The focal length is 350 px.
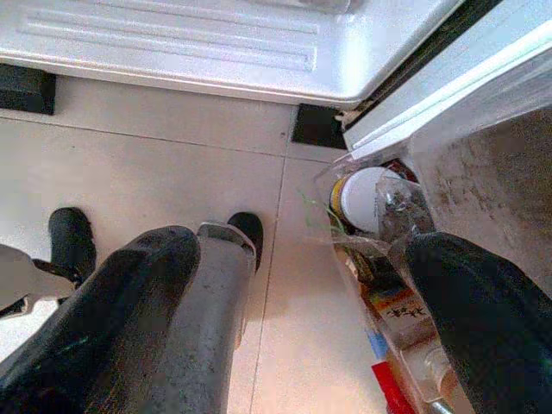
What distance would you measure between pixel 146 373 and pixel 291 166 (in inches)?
21.33

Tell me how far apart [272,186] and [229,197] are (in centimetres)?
7.5

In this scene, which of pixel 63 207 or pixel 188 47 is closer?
pixel 188 47

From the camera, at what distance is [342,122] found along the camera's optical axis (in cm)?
53.1

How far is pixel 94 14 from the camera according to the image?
1.553 ft

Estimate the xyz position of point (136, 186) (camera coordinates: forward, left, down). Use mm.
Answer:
(602, 240, -29)

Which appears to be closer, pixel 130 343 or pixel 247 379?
pixel 130 343

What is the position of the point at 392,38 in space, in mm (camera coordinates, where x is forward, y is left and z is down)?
(312, -103, -147)

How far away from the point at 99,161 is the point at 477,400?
0.64 metres

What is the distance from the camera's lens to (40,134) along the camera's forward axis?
0.59 meters

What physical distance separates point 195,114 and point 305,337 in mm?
443

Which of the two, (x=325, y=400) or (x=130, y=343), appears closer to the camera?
(x=130, y=343)

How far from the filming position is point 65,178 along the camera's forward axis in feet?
1.97

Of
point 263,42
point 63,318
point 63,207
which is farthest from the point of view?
point 63,207

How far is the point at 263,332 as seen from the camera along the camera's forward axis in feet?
2.11

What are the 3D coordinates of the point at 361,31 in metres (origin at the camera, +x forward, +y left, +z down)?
(0.400, -0.098, -0.197)

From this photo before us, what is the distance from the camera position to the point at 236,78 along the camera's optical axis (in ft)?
1.65

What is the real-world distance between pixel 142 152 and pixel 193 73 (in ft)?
0.57

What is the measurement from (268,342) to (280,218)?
0.763 feet

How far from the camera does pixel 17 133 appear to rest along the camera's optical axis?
591mm

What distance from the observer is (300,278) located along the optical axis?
2.086 ft

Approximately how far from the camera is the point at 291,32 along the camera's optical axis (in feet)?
1.57

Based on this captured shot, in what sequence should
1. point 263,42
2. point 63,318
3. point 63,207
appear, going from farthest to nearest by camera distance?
point 63,207
point 263,42
point 63,318
